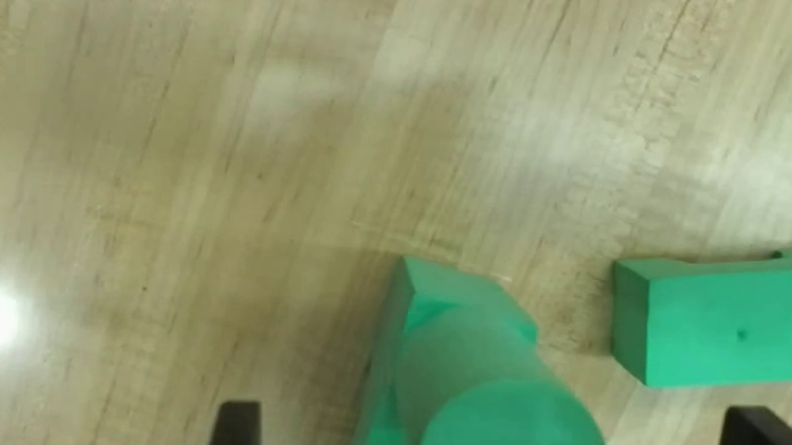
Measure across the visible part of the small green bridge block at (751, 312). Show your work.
Actual size ≈ 3.9 cm
Endpoints: (748, 262), (757, 381)
Apparent size = √((757 − 748)² + (381 − 262)²) = 119 px
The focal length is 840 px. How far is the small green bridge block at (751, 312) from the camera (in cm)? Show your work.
Distance = focal length × actual size ÷ apparent size = 840 × 3.9 ÷ 119 = 27.5 cm
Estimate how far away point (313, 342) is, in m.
0.316
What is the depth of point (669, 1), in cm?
28.2
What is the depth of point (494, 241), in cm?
30.4
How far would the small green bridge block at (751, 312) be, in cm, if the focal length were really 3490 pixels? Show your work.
Distance = focal length × actual size ÷ apparent size = 3490 × 3.9 ÷ 119 = 114.4 cm
